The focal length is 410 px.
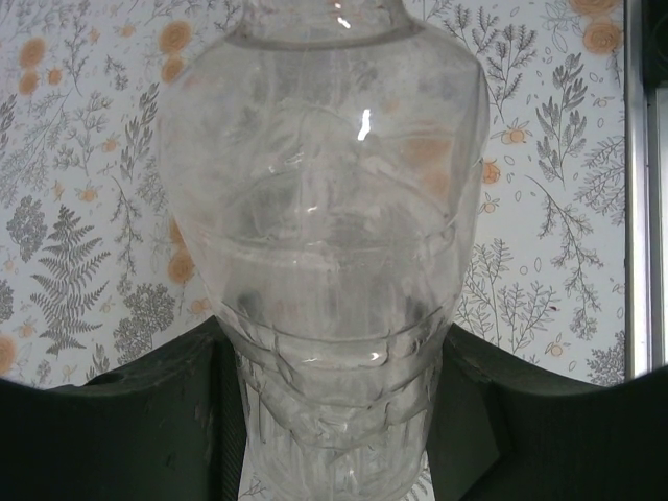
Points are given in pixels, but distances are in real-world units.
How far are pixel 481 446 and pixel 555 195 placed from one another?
0.300 m

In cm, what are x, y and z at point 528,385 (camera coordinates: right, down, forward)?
(3.4, 2.3, 6.9)

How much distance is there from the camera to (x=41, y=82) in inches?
19.06

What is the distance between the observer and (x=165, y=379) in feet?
0.244

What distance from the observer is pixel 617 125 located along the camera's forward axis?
1.033 feet

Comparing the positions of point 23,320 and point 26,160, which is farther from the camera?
point 26,160

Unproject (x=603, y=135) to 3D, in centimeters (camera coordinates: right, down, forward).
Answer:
(21.4, -9.1, 31.6)

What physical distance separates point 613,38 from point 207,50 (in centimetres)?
37.1

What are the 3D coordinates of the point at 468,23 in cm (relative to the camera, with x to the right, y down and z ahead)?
(12.3, -20.3, 36.0)

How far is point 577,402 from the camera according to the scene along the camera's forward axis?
42 millimetres

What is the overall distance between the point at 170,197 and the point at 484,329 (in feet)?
1.017

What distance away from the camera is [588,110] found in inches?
12.69

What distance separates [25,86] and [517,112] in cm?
55.2

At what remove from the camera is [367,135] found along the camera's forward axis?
0.352 metres

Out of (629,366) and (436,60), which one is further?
(436,60)

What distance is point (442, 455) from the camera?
10.0 centimetres

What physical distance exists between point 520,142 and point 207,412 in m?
0.328

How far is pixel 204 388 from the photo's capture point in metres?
0.087

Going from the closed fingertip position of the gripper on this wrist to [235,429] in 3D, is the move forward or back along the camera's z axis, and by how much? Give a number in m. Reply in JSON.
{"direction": "back", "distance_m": 0.038}

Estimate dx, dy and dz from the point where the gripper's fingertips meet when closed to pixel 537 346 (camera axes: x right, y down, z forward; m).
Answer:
(0.153, 0.052, 0.153)

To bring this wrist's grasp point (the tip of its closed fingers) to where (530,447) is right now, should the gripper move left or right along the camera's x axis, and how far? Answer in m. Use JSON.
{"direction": "right", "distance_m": 0.026}

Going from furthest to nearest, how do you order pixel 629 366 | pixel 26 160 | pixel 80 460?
pixel 26 160, pixel 629 366, pixel 80 460

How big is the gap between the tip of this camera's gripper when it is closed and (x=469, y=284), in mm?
204

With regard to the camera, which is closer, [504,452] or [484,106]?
[504,452]

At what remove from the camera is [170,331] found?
382mm

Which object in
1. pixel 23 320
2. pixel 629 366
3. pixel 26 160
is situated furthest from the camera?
pixel 26 160

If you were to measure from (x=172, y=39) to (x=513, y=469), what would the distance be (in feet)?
1.662
